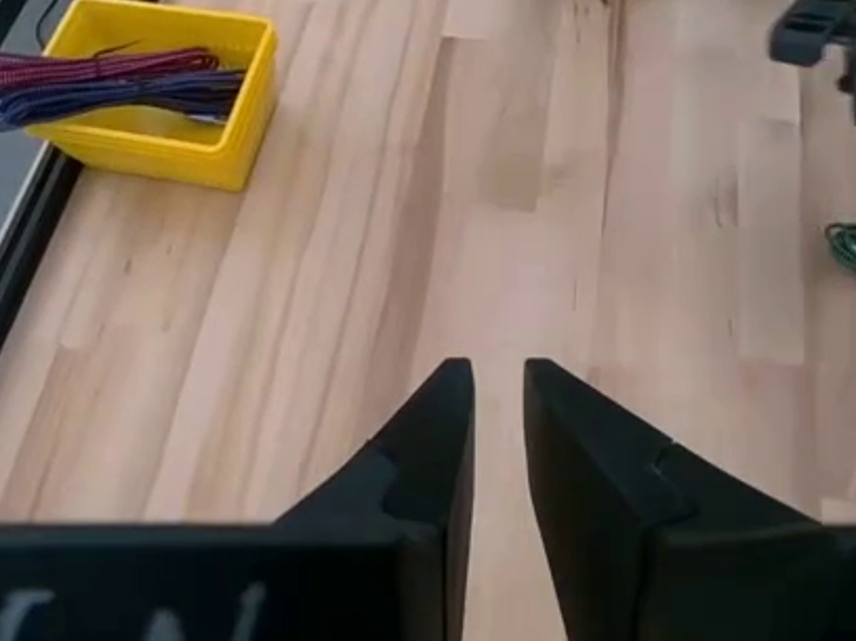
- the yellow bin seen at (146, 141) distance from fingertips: 15.7 in.
